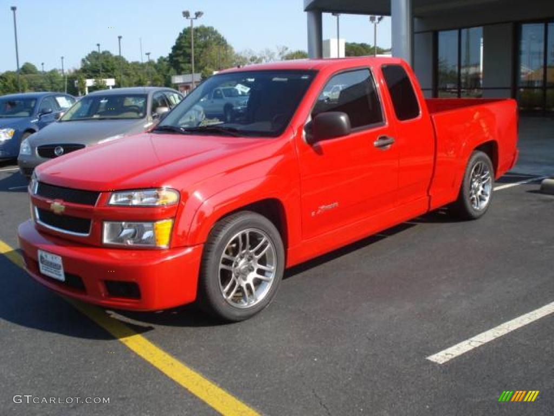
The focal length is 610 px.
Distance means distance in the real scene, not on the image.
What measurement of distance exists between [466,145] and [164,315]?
368 cm

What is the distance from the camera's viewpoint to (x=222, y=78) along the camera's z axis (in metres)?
5.62

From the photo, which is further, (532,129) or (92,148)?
(532,129)

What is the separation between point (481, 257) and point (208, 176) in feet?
9.39

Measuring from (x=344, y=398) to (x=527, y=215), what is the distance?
184 inches

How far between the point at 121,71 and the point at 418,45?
4597 centimetres

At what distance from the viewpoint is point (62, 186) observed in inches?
162

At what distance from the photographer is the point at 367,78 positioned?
211 inches

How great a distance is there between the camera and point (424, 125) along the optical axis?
18.7 feet

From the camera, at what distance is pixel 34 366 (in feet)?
12.1

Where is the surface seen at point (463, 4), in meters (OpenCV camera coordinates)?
(5.96, -6.52, 19.45)

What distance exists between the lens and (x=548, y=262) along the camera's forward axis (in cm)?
530

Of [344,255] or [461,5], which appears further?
[461,5]

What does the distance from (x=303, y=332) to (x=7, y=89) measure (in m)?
51.5

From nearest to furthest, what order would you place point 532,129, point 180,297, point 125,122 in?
1. point 180,297
2. point 125,122
3. point 532,129

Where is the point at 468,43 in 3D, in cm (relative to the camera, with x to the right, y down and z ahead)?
(690, -592, 2192)

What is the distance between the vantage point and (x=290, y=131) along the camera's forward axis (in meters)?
4.53

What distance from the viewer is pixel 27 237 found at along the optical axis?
433 centimetres

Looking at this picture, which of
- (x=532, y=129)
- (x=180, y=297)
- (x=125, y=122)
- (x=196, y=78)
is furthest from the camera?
(x=196, y=78)

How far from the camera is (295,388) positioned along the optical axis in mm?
3318

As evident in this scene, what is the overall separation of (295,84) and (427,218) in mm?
2881

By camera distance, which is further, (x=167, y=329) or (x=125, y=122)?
(x=125, y=122)

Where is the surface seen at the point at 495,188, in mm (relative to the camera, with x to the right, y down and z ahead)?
(3097, -272, 8625)
